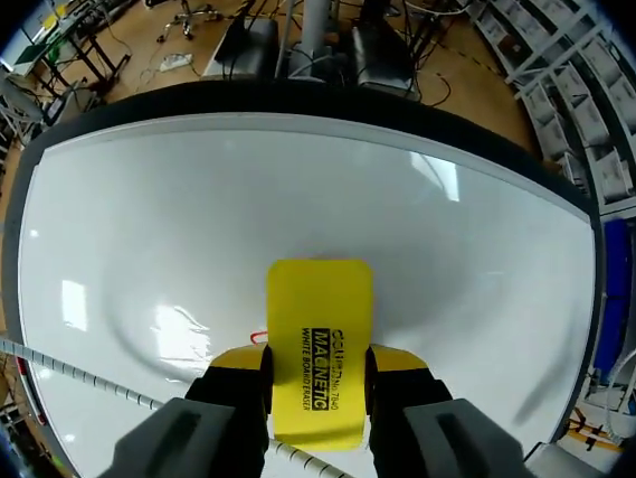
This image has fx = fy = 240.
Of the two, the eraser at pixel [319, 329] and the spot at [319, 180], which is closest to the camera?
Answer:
the eraser at pixel [319, 329]
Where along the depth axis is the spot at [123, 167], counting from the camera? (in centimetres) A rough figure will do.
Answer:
14 centimetres
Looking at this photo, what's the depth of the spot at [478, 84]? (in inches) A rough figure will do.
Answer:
47 inches
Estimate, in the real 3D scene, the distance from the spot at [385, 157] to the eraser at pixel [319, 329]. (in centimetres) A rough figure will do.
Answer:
13 centimetres
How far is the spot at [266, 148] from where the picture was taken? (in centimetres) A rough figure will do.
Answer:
15 centimetres
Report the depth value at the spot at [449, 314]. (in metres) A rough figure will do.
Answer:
0.15 metres
